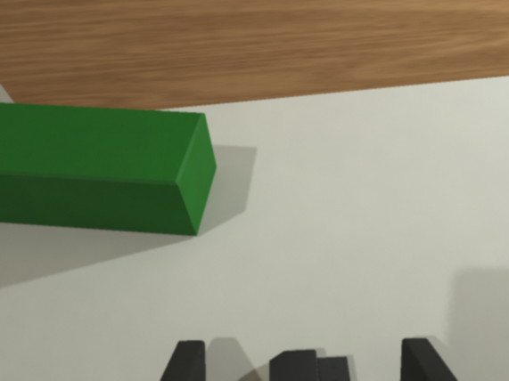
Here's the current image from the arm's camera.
How far forward along the gripper's axis does the block located at [104, 168] sit relative to the gripper's fingertips? (in mm) Tell me briefly.
29 mm ahead.

What's the image-vertical offset of the block located at [104, 168] from the gripper's line in the wrist camera? (in mm) Tell me briefly.
Shift 71 mm up to line up.

Does the robot need to move its hand up or down, as its camera sees things, to point at the spot at pixel [12, 177]? Tell me briefly.
The answer is up.

